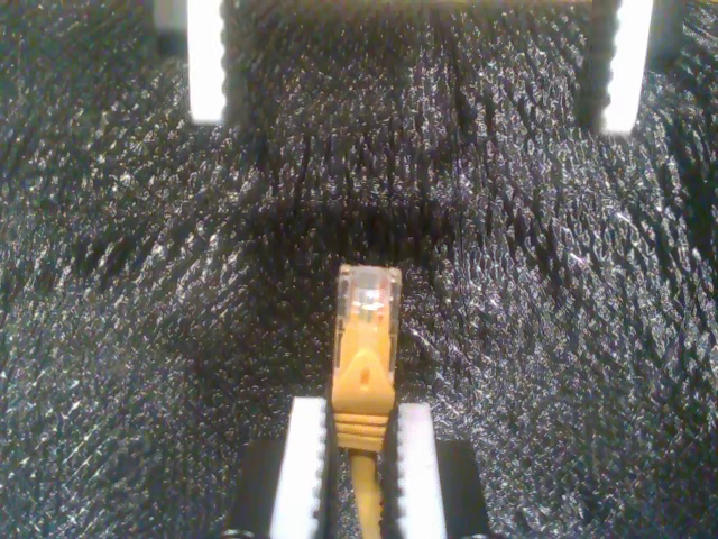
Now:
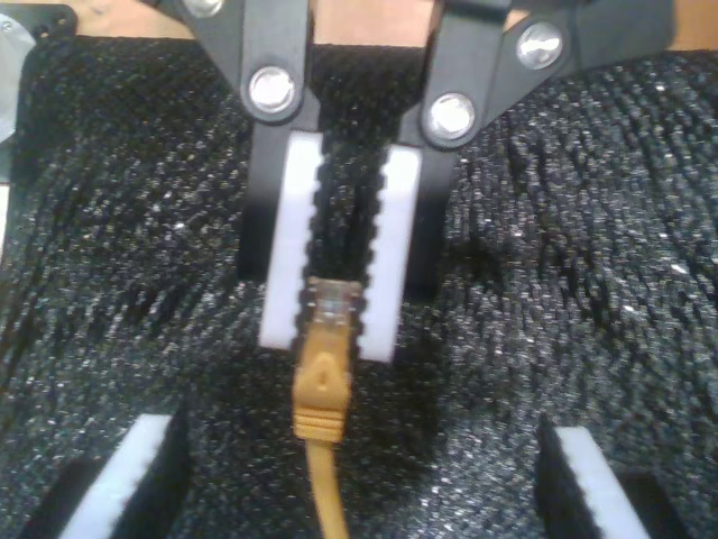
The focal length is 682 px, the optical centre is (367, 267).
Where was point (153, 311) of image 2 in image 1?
[101, 264]
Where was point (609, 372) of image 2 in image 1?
[555, 318]
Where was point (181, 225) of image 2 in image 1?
[127, 176]
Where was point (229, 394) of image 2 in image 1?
[181, 346]
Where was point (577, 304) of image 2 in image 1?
[523, 253]
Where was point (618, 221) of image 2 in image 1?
[564, 171]
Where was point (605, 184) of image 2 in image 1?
[550, 134]
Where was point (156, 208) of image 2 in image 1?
[101, 159]
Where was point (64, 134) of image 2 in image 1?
[5, 83]
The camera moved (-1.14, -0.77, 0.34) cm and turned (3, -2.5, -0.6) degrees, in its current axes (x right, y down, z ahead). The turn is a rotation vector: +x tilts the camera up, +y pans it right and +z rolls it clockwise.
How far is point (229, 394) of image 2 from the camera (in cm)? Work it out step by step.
In image 1: (181, 346)
Lens distortion: small
Without the rotation = (181, 346) rotated by (-3, 2.5, 0.6) degrees = (210, 380)
Shift in x = 210 - 229 = -19 px
Pixels from centre = 210 - 367 = -157 px
Depth = (focal length * move right - pixels from centre * move ahead) / shift = (682 * (-1.14) - (-157) * 0.34) / (-19) = (-777.48 - (-53.38)) / (-19) = -724.1 / (-19) = 38.1 cm
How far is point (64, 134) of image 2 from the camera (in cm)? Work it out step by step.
In image 1: (5, 83)
Lens distortion: small
Without the rotation = (5, 83) rotated by (-3, 2.5, 0.6) degrees = (48, 121)
Shift in x = 48 - 64 = -16 px
Pixels from centre = 48 - 367 = -319 px
Depth = (focal length * move right - pixels from centre * move ahead) / shift = (682 * (-1.14) - (-319) * 0.34) / (-16) = (-777.48 - (-108.46)) / (-16) = -669.02 / (-16) = 41.8 cm
